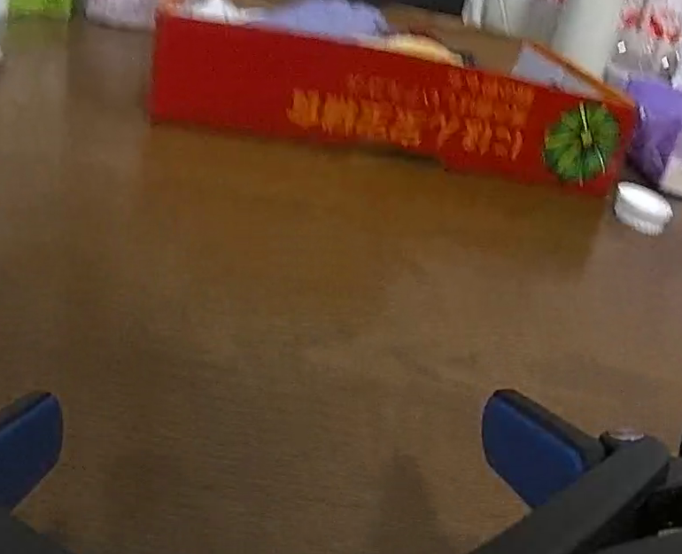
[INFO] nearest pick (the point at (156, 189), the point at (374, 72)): The point at (156, 189).
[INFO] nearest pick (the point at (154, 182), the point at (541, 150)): The point at (154, 182).
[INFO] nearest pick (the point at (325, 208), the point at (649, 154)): The point at (325, 208).
